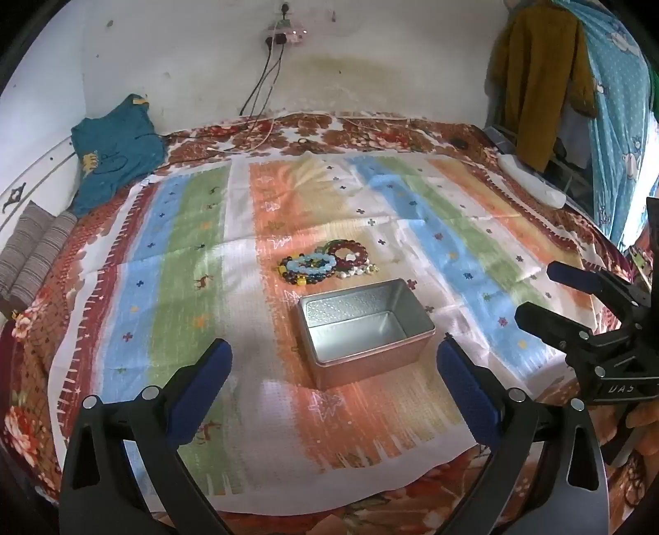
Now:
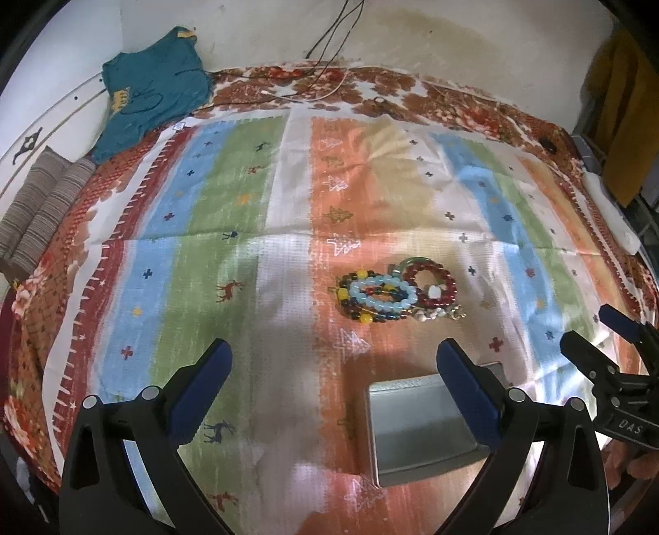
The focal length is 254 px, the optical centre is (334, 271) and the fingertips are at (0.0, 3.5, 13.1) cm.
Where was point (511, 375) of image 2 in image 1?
[428, 302]
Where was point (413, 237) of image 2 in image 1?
[330, 228]
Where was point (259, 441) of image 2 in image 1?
[233, 371]
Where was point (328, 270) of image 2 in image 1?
[270, 259]
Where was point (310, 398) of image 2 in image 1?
[268, 334]
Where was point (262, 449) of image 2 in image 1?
[236, 377]
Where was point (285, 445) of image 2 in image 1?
[253, 369]
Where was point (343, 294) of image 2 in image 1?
[283, 269]
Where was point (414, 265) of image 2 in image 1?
[333, 245]
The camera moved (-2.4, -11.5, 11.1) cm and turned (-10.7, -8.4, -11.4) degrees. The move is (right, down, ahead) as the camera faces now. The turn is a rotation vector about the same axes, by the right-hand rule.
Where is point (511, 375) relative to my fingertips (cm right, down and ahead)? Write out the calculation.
Same point in image 1: (428, 302)
Lens distortion: too large to triangulate
Depth by eye ≈ 24.0 cm
Right of the camera ≈ 22.2 cm
Down from the camera ≈ 13.1 cm
Offset = (right, down, depth) - fingertips = (22.2, 13.1, 24.0) - (0.0, 3.5, 13.1) = (22.2, 9.6, 10.9) cm
Would the fingertips close on that exact spot? no
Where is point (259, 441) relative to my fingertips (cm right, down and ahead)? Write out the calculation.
Same point in image 1: (233, 371)
Lens distortion: too large to triangulate
Depth by eye ≈ 19.2 cm
Right of the camera ≈ -7.0 cm
Down from the camera ≈ 16.1 cm
Offset = (right, down, depth) - fingertips = (-7.0, 16.1, 19.2) - (0.0, 3.5, 13.1) = (-7.0, 12.6, 6.1) cm
Would the fingertips close on that exact spot? no
